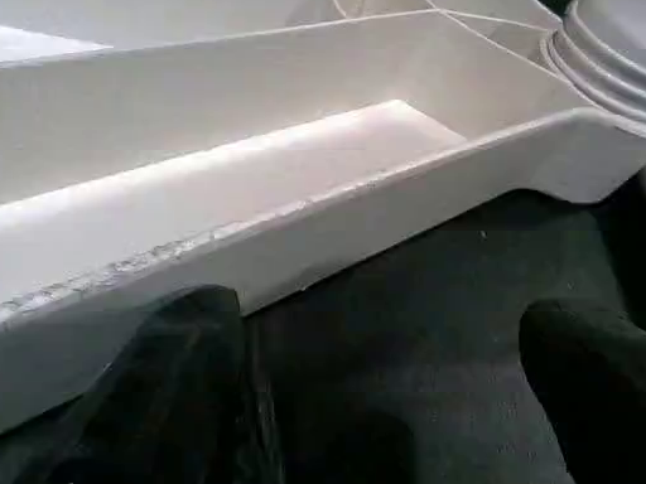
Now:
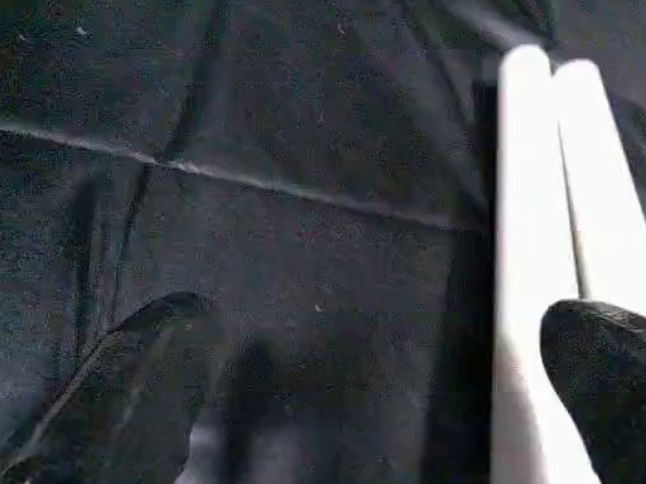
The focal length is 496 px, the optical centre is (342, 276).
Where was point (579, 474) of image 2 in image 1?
out of view
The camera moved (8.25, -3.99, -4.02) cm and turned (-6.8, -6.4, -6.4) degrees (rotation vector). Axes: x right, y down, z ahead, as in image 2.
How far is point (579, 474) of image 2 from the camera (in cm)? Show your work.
In image 1: out of view, so can't triangulate
Depth ≈ 11.7 cm
